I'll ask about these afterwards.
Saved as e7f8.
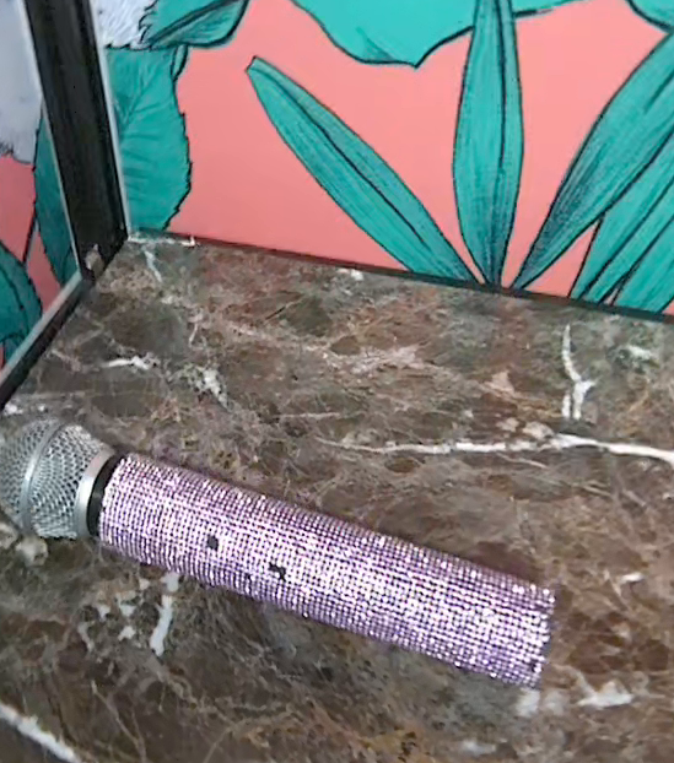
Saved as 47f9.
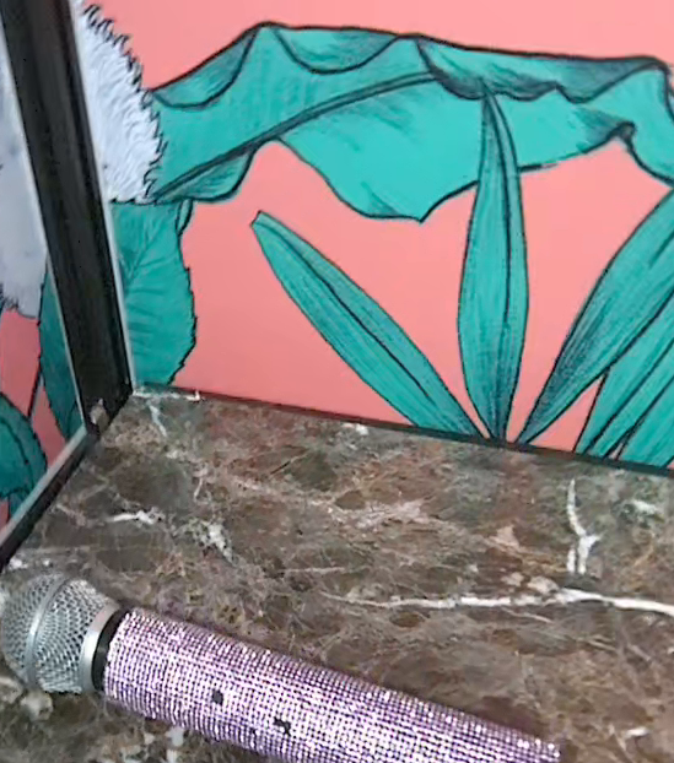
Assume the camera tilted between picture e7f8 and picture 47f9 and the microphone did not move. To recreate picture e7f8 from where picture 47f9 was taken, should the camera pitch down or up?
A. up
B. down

B

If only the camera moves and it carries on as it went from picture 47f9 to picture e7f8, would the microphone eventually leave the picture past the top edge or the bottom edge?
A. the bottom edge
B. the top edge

B

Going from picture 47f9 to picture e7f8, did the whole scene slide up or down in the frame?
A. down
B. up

B

